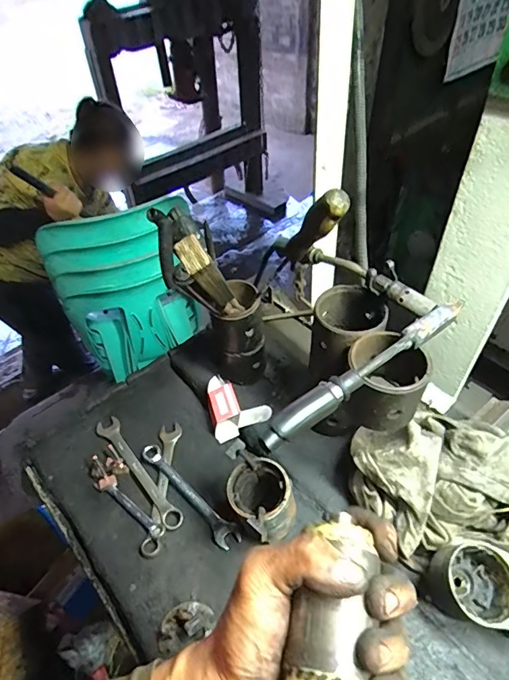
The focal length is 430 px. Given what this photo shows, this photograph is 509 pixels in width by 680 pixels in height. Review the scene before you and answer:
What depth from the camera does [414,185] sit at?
1.922 m

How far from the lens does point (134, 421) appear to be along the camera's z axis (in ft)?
2.377

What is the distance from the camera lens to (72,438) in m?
0.712

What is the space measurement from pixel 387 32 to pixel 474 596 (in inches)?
75.68

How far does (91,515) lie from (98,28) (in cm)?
210.3

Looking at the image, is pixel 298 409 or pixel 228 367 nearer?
pixel 298 409

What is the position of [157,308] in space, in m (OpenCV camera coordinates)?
(-0.277, -0.088, 1.226)

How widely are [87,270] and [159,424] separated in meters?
0.530

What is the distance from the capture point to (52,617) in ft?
3.890

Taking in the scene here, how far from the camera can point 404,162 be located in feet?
6.354

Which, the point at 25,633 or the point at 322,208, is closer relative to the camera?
the point at 322,208

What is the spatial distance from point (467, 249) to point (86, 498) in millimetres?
709

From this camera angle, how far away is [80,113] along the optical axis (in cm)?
137.5

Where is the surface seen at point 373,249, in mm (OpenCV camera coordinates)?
(612, -464, 2261)

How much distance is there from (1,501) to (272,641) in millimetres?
1762

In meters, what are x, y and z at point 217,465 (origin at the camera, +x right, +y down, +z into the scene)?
(-0.058, 0.197, 0.669)

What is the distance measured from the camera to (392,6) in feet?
5.398

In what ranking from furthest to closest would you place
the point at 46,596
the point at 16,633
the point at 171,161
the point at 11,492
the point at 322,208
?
the point at 171,161, the point at 11,492, the point at 46,596, the point at 16,633, the point at 322,208

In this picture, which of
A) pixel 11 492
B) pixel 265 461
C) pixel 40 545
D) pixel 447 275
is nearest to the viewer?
pixel 265 461

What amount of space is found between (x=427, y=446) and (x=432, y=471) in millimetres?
29

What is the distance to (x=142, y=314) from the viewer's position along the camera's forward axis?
1.213 m

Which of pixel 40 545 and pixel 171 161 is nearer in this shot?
pixel 40 545

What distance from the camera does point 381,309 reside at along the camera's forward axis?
1.786 feet
